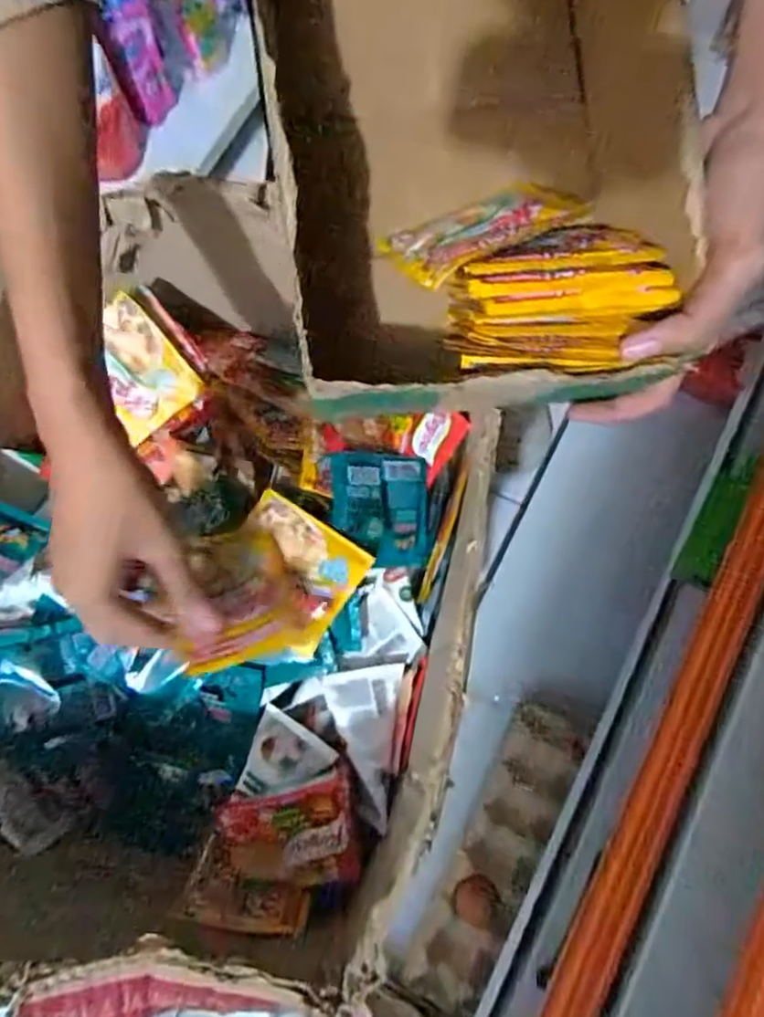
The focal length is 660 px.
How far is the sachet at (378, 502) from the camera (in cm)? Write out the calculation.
Endpoints: (377, 451), (377, 567)
Physical size ≈ 8.2 cm
Size in pixels = 567 − 451 = 116 px
Depth = focal length × physical size ÷ size in pixels = 660 × 8.2 ÷ 116 = 46.7 cm
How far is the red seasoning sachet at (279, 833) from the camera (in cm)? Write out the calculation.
Endpoints: (216, 825), (356, 826)
Physical size ≈ 8.7 cm
Size in pixels = √((356 − 216)² + (826 − 825)²) = 140 px
Depth = focal length × physical size ÷ size in pixels = 660 × 8.7 ÷ 140 = 41.0 cm
